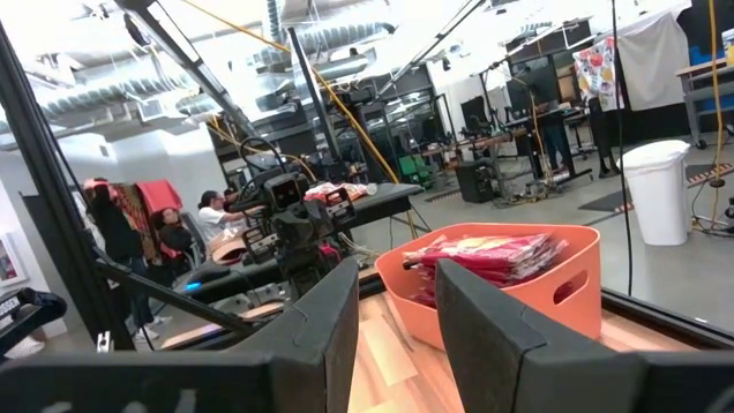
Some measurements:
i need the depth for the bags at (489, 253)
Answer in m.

0.459m

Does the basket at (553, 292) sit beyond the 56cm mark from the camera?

No

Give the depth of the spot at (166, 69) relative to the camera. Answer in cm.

424.9cm

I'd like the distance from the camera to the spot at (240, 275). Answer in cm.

102.7cm

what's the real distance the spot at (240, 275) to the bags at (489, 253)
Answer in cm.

76.8cm

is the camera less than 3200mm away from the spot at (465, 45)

No

